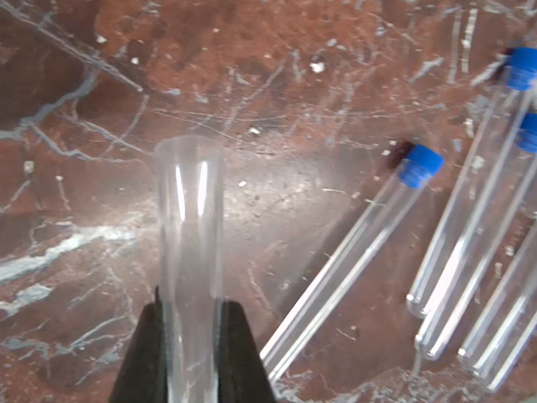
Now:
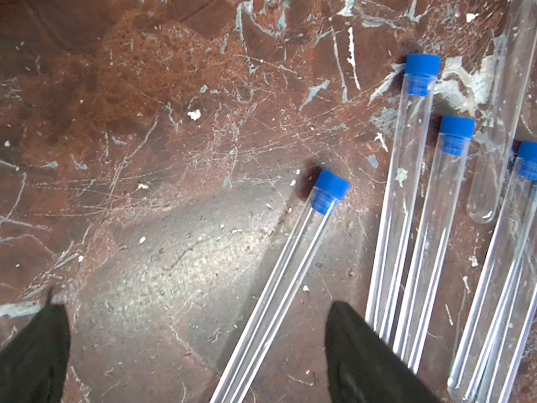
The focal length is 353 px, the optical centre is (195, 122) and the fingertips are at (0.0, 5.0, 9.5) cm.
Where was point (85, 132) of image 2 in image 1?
[212, 64]
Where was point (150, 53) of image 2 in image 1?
out of view
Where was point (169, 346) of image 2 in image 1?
[243, 288]
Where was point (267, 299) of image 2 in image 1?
[337, 258]
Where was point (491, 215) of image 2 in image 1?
out of view
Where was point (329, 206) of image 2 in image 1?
[421, 182]
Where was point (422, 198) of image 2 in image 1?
[487, 187]
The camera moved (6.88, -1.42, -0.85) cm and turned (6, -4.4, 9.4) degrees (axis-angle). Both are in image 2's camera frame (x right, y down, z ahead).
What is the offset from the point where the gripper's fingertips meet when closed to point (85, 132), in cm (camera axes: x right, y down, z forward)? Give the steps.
Match in image 1: (212, 64)
Lens distortion: small
Corrected for the turn = (212, 64) rotated by (-6, 4.4, -9.4) degrees = (232, 97)
Parallax in x = 232 - 85 = 147 px
Pixels from centre = 232 - 195 = 37 px
Depth = (focal length × move right - pixels from centre × move ahead) / parallax = (353 × 6.88 - 37 × (-0.85)) / 147 = (2428.64 - (-31.45)) / 147 = 2460.09 / 147 = 16.7 cm
Right of the camera = (x - centre x) × depth / focal length = (85 - 195) × 16.7 / 353 = -5.2 cm
Down from the camera = (y - centre y) × depth / focal length = (132 - 122) × 16.7 / 353 = 0.5 cm
Offset = (right, down, depth) - fingertips = (-5.2, 0.5, 16.7) - (0.0, 5.0, 9.5) = (-5.2, -4.5, 7.2) cm
Would the fingertips close on that exact spot? no
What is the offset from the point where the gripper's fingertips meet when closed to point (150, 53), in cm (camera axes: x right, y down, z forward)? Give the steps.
Match in image 1: out of view, so can't triangulate
Estimated depth ≈ 16.8 cm
Right of the camera ≈ -2.1 cm
Down from the camera ≈ -3.1 cm
Offset = (right, down, depth) - fingertips = (-2.1, -3.1, 16.8) - (0.0, 5.0, 9.5) = (-2.1, -8.1, 7.3) cm
Would the fingertips close on that exact spot? no
